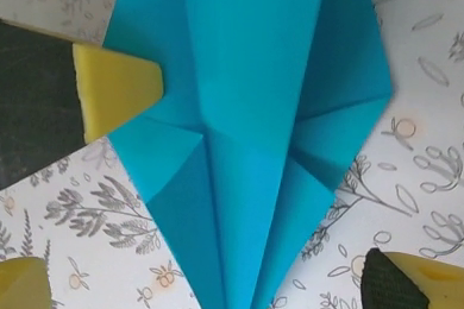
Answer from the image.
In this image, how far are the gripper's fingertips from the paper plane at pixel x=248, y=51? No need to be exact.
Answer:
Approximately 9 centimetres
